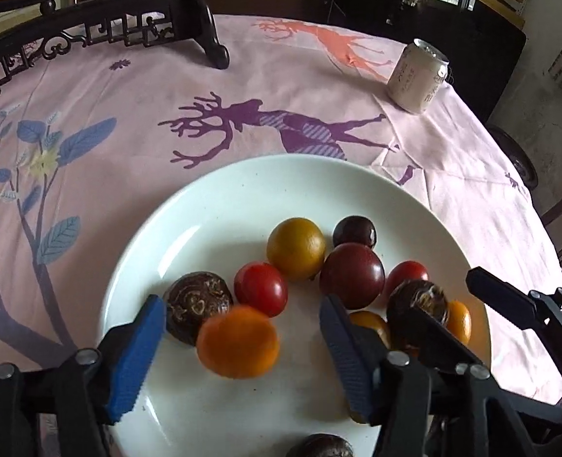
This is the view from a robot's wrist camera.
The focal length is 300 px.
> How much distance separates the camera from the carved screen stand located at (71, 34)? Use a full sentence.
From the lens, the carved screen stand located at (71, 34) is about 224 mm away.
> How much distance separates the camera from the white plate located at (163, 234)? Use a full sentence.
From the lens, the white plate located at (163, 234) is about 160 mm away.
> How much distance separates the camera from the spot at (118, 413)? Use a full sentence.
From the lens, the spot at (118, 413) is about 58 mm away.
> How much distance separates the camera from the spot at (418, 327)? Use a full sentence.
From the lens, the spot at (418, 327) is about 130 mm away.
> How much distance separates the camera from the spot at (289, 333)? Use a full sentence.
From the lens, the spot at (289, 333) is about 171 mm away.
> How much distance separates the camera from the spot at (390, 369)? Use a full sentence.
From the lens, the spot at (390, 369) is about 75 mm away.
